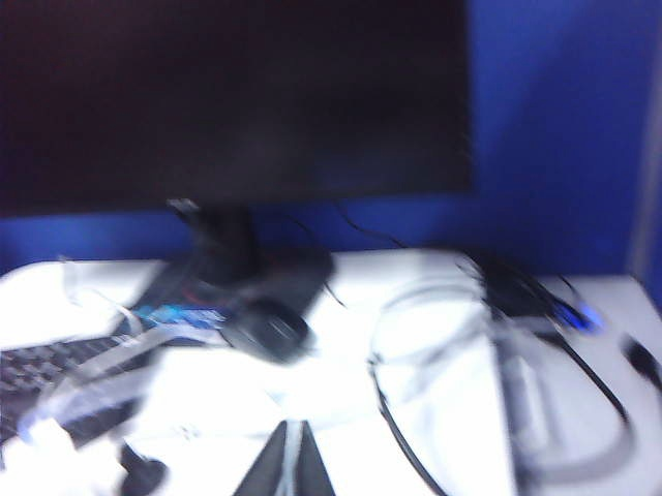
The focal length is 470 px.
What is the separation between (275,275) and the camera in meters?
0.619

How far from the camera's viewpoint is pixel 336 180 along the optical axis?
46.2 cm

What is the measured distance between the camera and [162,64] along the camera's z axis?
0.442 meters

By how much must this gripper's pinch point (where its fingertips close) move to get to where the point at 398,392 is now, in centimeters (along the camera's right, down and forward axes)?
(6.5, 9.4, 32.9)

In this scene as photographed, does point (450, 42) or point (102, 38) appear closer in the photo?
point (450, 42)

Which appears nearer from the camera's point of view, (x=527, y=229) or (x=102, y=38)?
(x=102, y=38)

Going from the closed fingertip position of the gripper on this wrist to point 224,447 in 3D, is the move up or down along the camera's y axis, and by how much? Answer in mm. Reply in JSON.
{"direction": "down", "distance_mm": 119}

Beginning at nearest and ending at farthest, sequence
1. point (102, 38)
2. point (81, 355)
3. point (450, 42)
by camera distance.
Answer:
point (450, 42)
point (102, 38)
point (81, 355)

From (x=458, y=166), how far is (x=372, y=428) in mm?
242

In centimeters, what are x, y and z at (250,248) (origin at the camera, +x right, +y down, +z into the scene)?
(-11.2, 0.3, 61.1)

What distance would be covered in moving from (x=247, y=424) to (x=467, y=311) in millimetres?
262

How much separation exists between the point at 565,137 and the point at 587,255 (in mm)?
160

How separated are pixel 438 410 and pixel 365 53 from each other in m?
0.309

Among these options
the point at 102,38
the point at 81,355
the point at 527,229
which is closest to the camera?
the point at 102,38

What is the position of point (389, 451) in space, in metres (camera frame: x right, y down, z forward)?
(0.041, 0.161, 0.372)

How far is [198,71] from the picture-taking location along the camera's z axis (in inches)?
17.27

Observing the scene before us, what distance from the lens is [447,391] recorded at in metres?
0.418

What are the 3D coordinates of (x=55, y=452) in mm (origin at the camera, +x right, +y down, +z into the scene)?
(-243, 178, 407)

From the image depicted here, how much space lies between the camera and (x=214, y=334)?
530 millimetres

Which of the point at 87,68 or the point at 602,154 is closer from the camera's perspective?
the point at 87,68

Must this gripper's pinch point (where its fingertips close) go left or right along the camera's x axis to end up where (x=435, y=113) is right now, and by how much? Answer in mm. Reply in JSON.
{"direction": "right", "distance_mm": 95}

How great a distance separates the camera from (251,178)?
0.483 metres

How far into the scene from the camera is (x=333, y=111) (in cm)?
42.7

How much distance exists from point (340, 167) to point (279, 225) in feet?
0.744

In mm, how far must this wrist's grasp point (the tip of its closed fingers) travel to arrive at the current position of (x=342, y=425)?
327

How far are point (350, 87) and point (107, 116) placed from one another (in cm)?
25.7

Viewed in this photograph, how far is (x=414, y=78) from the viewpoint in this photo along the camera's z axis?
399 mm
